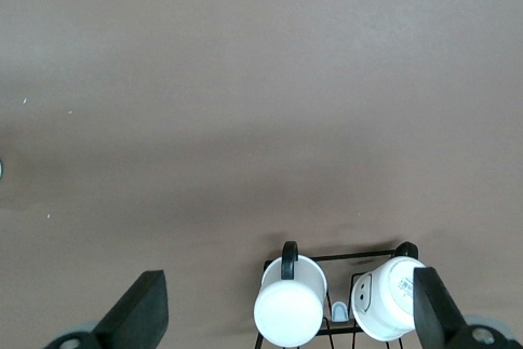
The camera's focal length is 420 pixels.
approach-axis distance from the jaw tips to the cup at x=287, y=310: 13.4 in
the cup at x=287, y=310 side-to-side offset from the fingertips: Left: 1.0 in
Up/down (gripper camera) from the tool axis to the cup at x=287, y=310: Down
